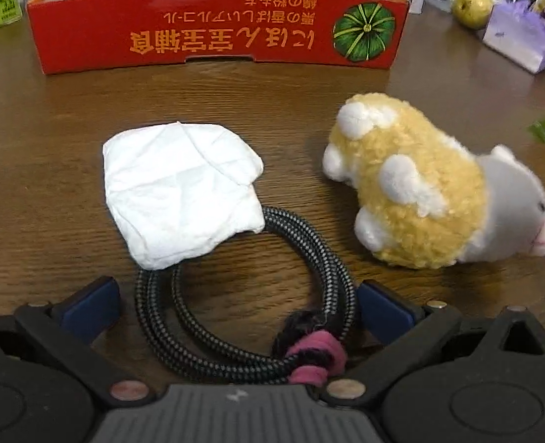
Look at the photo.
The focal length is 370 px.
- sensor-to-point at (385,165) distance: 149 millimetres.
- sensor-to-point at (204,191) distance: 158 millimetres.
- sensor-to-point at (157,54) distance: 272 millimetres.
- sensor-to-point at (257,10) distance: 257 millimetres.
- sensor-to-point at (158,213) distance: 150 millimetres.
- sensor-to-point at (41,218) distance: 172 millimetres.
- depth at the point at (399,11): 270 millimetres.
